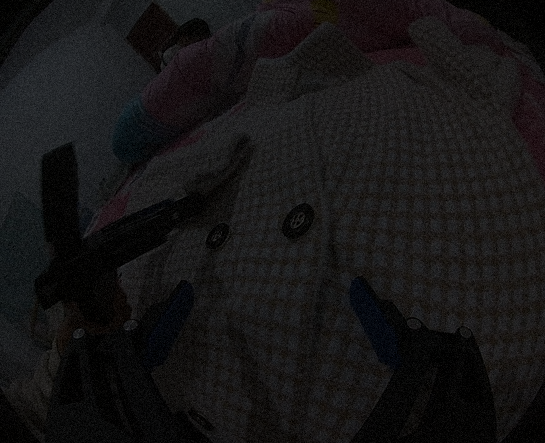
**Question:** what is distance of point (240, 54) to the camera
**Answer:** Roughly 43.5 cm.

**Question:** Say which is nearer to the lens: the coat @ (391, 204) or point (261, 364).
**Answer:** That would be point (261, 364).

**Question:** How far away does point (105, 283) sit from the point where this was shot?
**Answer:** 13.1 cm from the camera.

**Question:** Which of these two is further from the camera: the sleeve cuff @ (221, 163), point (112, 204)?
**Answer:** Point (112, 204) is the farther one.

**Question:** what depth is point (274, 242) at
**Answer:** Roughly 14.4 cm from the viewpoint.

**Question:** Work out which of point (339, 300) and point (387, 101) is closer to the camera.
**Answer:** Point (339, 300).

